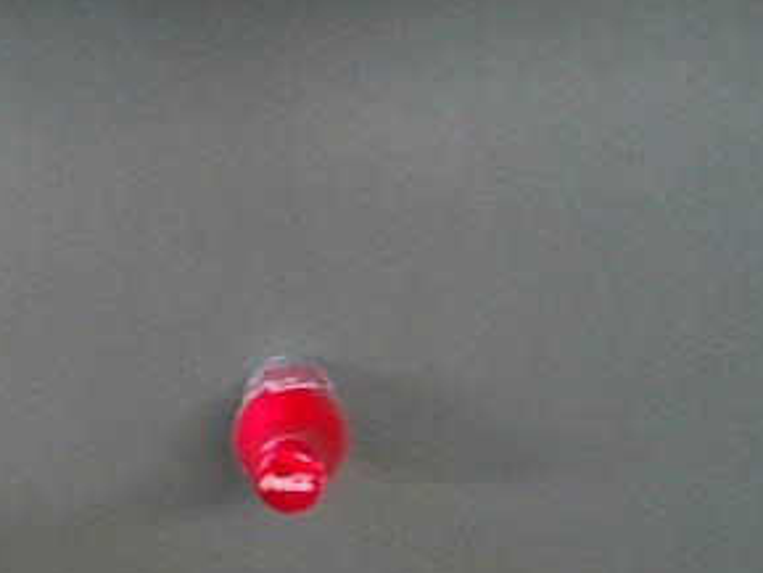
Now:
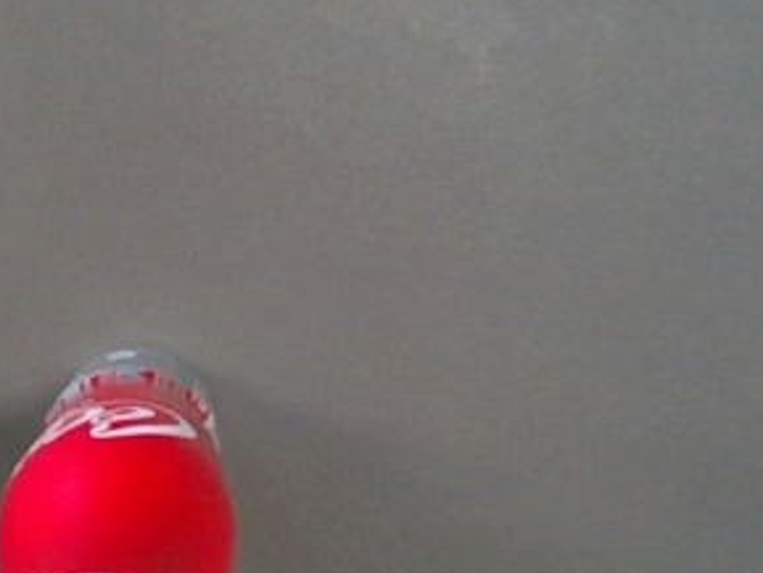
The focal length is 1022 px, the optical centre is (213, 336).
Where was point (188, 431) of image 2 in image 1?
[317, 386]
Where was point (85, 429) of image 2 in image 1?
[267, 390]
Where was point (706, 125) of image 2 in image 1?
[587, 178]
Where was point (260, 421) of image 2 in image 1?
[357, 387]
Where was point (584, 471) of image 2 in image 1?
[552, 388]
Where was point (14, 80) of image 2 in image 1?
[193, 223]
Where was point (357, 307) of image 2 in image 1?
[401, 315]
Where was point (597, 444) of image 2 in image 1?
[557, 372]
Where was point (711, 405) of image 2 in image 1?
[622, 338]
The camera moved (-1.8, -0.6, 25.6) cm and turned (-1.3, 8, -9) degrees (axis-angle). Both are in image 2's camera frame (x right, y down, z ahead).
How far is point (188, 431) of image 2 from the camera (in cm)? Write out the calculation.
Same point in image 1: (317, 386)
Lens distortion: small
With the camera's turn undone = (317, 386) rotated by (1.3, -8, 9) degrees = (167, 367)
Shift in y = 367 - 431 = -64 px
Pixels from centre = 367 - 336 = 31 px
Depth = (focal length * move down - pixels from centre * move ahead) / shift = (1022 * (-0.6) - 31 * 25.6) / (-64) = (-613.2 - 793.6) / (-64) = -1406.8 / (-64) = 22.0 cm
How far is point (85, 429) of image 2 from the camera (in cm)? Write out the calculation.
Same point in image 1: (267, 390)
Lens distortion: small
With the camera's turn undone = (267, 390) rotated by (1.3, -8, 9) degrees = (117, 364)
Shift in y = 364 - 429 = -65 px
Pixels from centre = 364 - 336 = 28 px
Depth = (focal length * move down - pixels from centre * move ahead) / shift = (1022 * (-0.6) - 28 * 25.6) / (-65) = (-613.2 - 716.8) / (-65) = -1330 / (-65) = 20.5 cm
